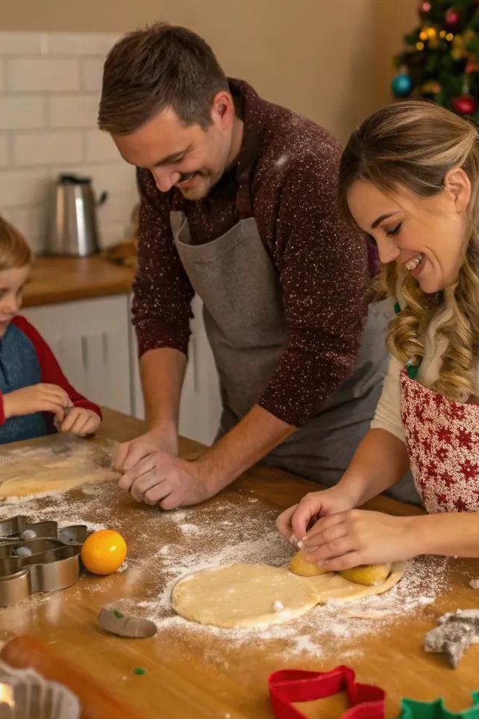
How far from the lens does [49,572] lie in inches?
53.1

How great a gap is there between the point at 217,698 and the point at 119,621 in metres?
0.19

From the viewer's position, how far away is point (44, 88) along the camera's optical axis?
3.58 m

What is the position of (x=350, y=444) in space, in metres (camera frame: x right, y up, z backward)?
(0.22, -0.17, -2.03)

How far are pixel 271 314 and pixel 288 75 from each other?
2.49 m

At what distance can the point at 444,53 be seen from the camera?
3.64m

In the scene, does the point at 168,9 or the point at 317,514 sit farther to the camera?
the point at 168,9

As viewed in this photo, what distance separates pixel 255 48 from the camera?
161 inches

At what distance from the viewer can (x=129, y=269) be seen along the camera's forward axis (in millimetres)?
3425

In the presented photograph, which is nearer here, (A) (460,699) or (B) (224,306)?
(A) (460,699)

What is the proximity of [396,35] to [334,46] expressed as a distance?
0.93 feet

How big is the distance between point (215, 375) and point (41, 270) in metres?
0.70

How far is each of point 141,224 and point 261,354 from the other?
0.37m

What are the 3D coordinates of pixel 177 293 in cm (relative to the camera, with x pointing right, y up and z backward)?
(-13, 13, -213)

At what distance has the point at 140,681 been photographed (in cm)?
113

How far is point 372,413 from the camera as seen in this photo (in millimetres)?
2068

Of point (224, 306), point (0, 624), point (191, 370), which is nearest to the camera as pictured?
point (0, 624)

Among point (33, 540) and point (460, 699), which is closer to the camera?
point (460, 699)

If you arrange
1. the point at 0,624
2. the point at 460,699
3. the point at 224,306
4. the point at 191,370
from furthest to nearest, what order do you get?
the point at 191,370
the point at 224,306
the point at 0,624
the point at 460,699

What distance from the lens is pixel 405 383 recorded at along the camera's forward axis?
1535 mm

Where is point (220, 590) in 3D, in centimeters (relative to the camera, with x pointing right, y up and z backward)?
(-2, -28, -131)

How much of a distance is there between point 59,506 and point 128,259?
1965mm

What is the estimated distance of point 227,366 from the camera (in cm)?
208
